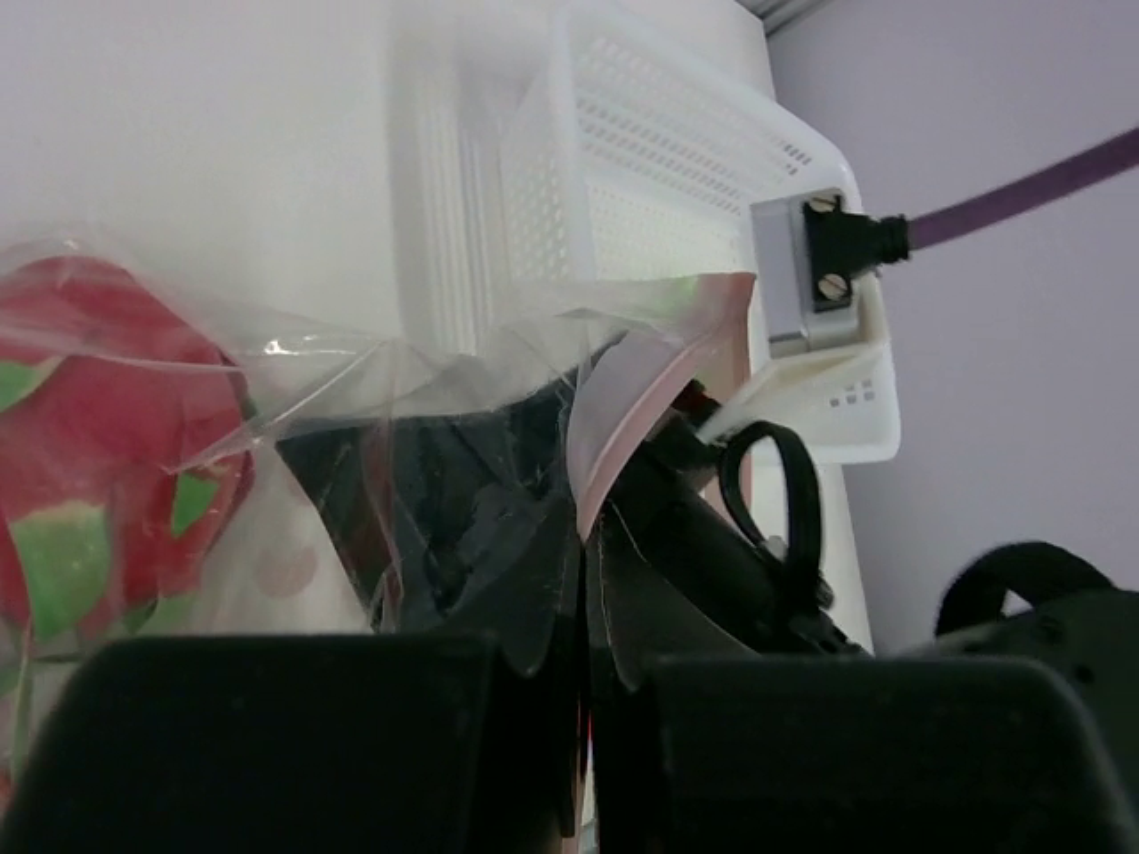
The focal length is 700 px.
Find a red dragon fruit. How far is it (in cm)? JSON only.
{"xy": [109, 399], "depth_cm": 26.9}
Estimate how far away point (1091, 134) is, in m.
0.59
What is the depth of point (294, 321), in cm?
34.0
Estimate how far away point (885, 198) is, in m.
0.71
